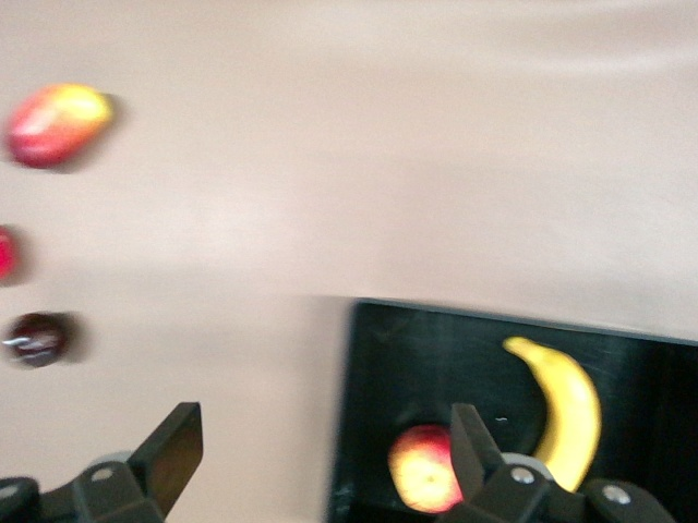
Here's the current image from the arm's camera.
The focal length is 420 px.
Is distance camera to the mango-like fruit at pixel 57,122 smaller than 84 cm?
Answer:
Yep
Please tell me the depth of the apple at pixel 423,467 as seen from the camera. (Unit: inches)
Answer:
15.1 in
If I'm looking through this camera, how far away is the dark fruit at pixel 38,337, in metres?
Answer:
0.448 m
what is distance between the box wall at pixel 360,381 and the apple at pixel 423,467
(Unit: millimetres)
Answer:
109 mm
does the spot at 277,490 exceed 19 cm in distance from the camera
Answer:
Yep
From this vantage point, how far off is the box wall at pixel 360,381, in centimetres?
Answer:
45.5 cm
